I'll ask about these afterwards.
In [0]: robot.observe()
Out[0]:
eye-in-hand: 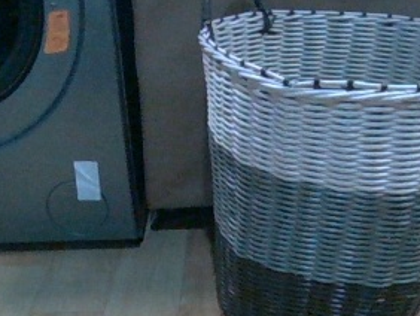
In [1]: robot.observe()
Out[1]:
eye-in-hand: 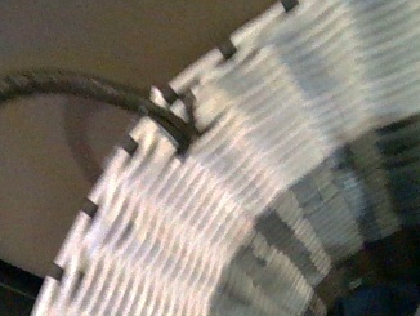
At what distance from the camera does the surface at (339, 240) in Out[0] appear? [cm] 72.2 cm.
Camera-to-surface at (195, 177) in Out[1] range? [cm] 28.0 cm.
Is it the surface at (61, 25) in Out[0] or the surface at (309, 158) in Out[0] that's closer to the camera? The surface at (309, 158) in Out[0].
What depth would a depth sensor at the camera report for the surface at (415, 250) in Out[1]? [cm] 43.0 cm.
